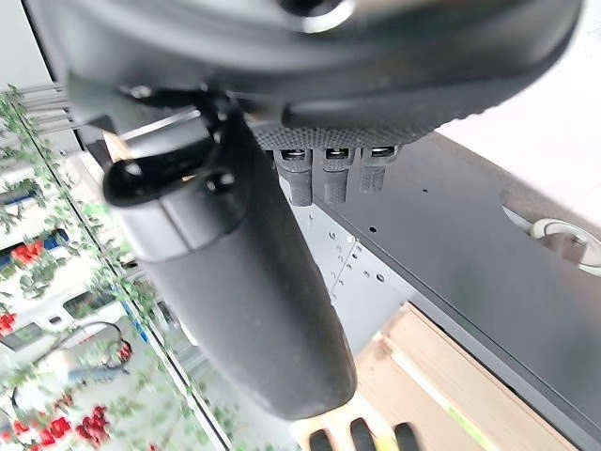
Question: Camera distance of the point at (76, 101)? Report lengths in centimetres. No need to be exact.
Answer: 5

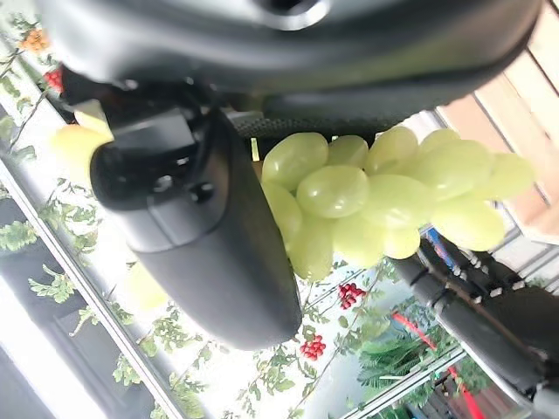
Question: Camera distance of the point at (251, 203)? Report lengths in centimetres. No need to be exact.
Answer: 7

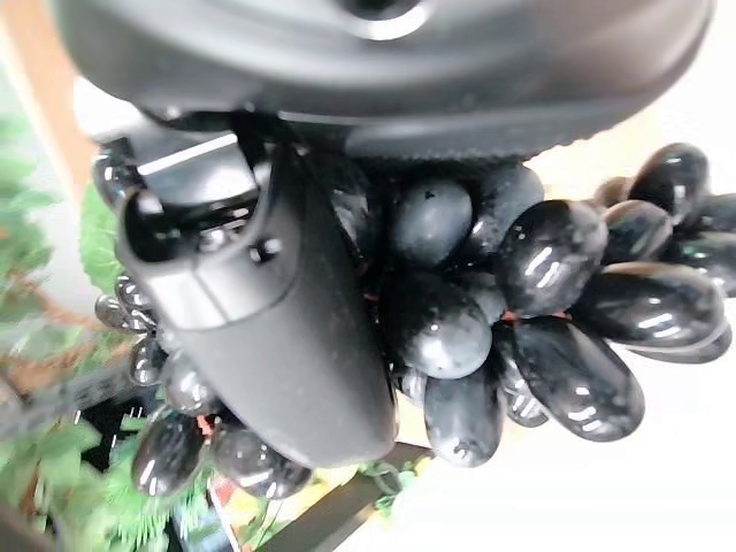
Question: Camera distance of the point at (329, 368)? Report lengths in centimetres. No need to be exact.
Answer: 7

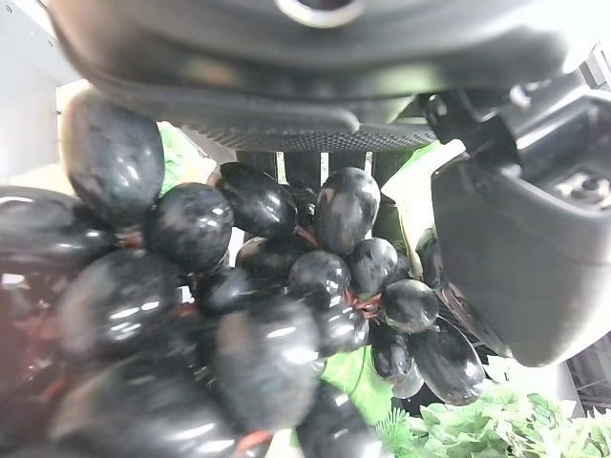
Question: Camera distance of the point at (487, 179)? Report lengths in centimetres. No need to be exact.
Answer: 7

